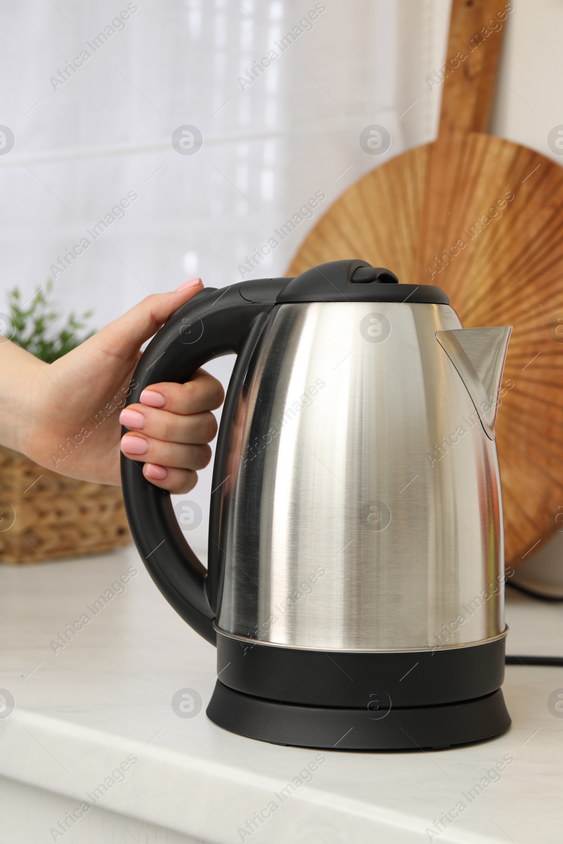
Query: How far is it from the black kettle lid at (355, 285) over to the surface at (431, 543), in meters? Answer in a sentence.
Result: The distance of the black kettle lid at (355, 285) from the surface at (431, 543) is about 0.133 meters.
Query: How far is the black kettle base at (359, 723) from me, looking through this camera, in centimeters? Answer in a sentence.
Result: In this image, the depth of the black kettle base at (359, 723) is roughly 58.9 centimeters.
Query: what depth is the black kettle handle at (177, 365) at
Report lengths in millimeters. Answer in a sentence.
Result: Seen from the camera, the black kettle handle at (177, 365) lies at a depth of 660 millimeters.
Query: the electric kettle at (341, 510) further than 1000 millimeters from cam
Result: No.
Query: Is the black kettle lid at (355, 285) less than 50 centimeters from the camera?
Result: No.
